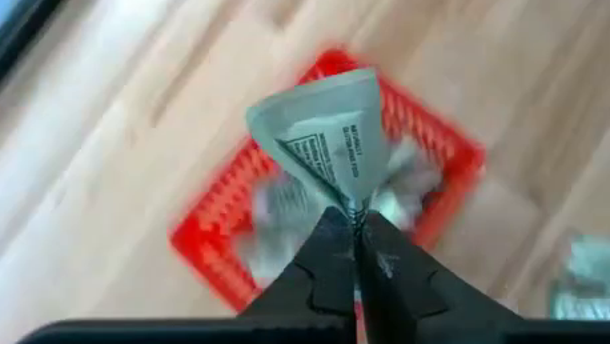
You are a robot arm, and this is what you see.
[request] For this image, determine the depth of the red bin at (199, 239).
a: 167 mm b: 252 mm
[reply] b: 252 mm
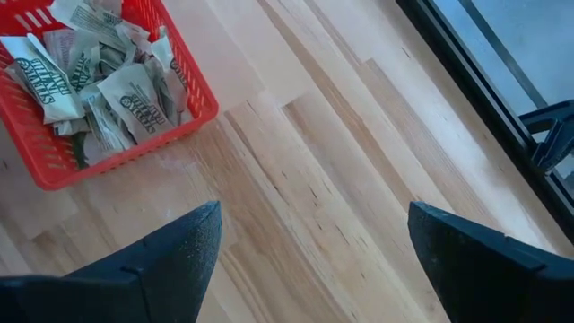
[request] For this image, determine the depth of the bin at (107, 90).
a: 195 mm b: 126 mm c: 82 mm
[reply] a: 195 mm
